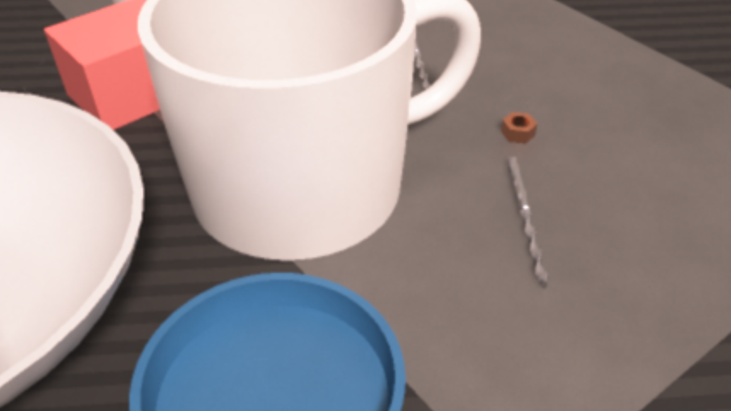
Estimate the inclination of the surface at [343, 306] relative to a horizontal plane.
About 80°
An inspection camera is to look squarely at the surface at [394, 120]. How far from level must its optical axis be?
About 3°
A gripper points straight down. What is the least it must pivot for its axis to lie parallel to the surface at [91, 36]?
About 90°
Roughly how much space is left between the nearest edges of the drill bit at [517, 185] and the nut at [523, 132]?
About 14 millimetres
